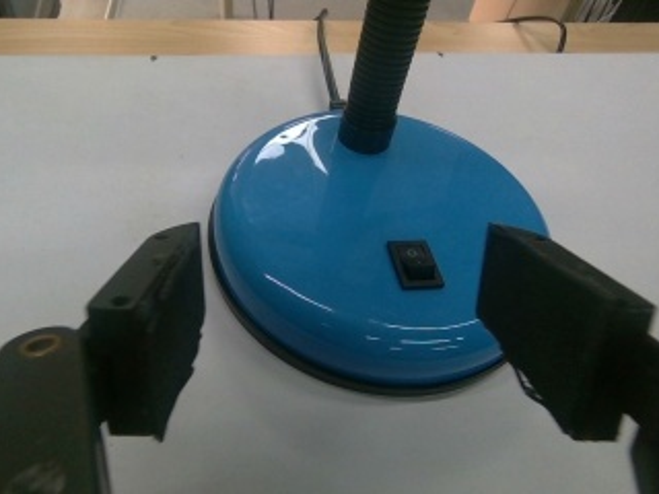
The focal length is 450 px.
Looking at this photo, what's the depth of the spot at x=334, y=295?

Maybe 15.1 cm.

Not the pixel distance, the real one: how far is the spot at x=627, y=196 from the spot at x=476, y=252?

approx 13.3 cm

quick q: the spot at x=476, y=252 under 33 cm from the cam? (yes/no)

Yes

